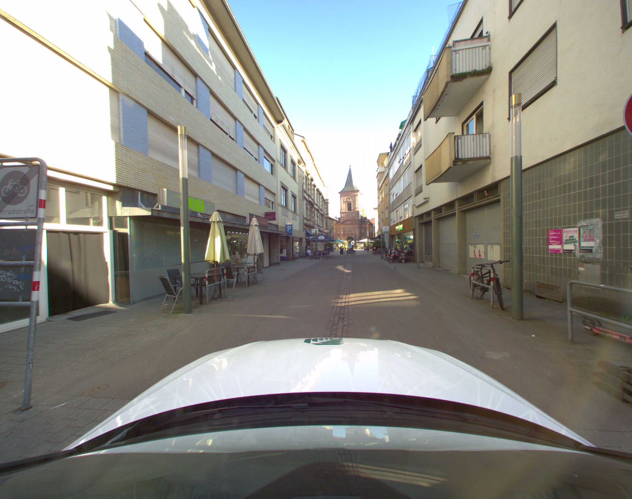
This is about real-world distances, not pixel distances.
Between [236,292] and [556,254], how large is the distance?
9.23 meters

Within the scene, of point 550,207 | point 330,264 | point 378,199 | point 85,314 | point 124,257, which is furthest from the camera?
point 378,199

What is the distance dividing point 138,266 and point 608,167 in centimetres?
1144

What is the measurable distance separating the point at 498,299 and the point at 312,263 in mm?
16489

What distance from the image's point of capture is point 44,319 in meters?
5.06

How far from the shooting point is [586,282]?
335 centimetres

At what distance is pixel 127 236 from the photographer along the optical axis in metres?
6.48

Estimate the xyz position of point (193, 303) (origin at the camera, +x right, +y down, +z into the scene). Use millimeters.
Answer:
(-3225, 1383, 6017)

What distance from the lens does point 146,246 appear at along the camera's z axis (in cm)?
716

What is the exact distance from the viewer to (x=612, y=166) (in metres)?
4.66

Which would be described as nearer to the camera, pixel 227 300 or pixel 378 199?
pixel 227 300

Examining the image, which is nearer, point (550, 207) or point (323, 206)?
point (550, 207)

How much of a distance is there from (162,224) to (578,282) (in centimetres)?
1004

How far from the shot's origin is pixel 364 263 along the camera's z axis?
19.7m

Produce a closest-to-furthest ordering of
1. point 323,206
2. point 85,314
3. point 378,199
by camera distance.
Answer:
1. point 85,314
2. point 378,199
3. point 323,206

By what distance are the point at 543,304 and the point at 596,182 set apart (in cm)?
282

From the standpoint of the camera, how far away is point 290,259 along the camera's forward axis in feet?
81.8

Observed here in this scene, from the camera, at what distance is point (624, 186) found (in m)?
4.41

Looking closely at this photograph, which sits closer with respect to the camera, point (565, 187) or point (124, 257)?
point (565, 187)

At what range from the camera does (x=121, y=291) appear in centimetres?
665

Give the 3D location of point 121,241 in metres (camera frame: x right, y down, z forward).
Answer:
(-5.58, -0.18, 6.64)

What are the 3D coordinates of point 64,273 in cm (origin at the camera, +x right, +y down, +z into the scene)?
(-1714, 170, 1581)

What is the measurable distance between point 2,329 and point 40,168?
4142 millimetres
